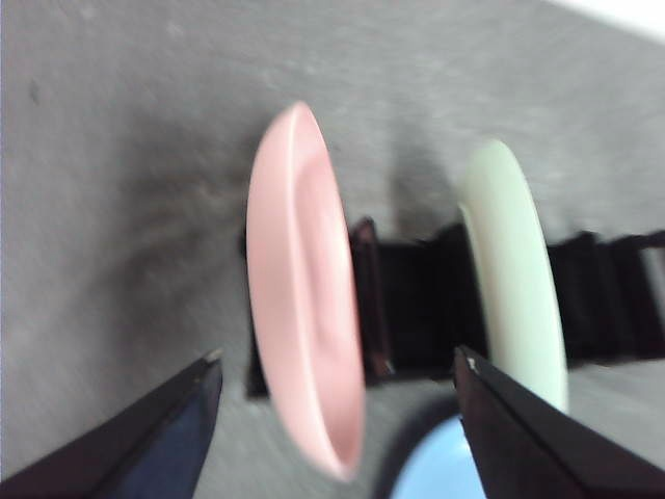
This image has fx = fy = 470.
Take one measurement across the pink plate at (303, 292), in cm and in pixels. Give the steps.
Physical span ≈ 17.3 cm
Edge pixels: (283, 113), (320, 469)
Apparent span = √((320 - 283)² + (469 - 113)²) = 358 px
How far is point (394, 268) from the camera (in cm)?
39.8
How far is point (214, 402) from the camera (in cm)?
11.5
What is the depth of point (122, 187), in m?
0.35
